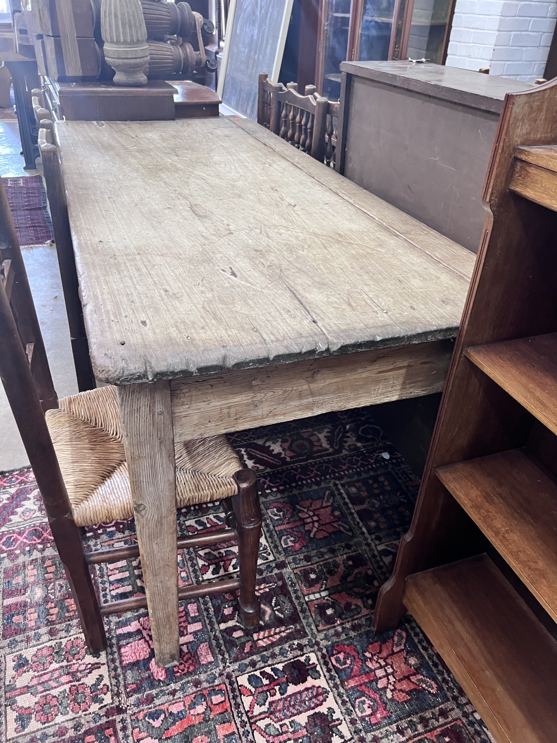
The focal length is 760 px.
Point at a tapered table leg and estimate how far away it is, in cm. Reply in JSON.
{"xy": [153, 506], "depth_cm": 158.7}
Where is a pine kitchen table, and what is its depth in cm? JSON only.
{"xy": [241, 299], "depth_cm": 159.8}
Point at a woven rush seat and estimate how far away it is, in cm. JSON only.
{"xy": [109, 467], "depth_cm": 177.2}
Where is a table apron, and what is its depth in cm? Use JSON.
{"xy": [306, 389], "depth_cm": 158.7}
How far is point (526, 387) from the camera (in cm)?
146.2
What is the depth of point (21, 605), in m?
1.99
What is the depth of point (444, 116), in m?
2.00
